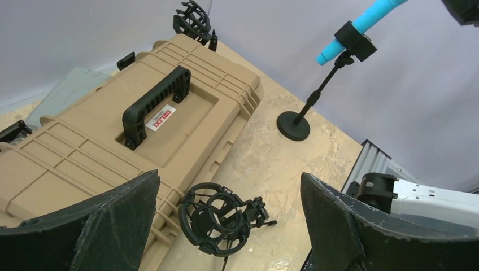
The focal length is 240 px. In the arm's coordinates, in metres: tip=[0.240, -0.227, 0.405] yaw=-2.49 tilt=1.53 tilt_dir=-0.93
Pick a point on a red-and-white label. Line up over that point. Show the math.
Red-and-white label: pixel (166, 111)
Going straight down, the gripper lands at: (198, 248)
Error right in the picture ≈ -0.075 m
Error up in the picture ≈ 0.220 m
Picture right, in the arm's axes = (cos(yaw), sin(yaw)) = (cos(-2.49), sin(-2.49)) = (-0.795, -0.606)
Picture up, in the arm's axes = (-sin(yaw), cos(yaw)) = (0.606, -0.795)
Move = error right · picture right + error up · picture up = -0.075 · (-0.795, -0.606) + 0.220 · (0.606, -0.795) = (0.193, -0.129) m
Target = tip + move = (0.240, -0.227) + (0.193, -0.129) = (0.433, -0.356) m
Distance to move = √(0.193² + (-0.129)²) = 0.232 m
Already lined up (within 0.02 m)? 0.232 ≥ 0.02, so no
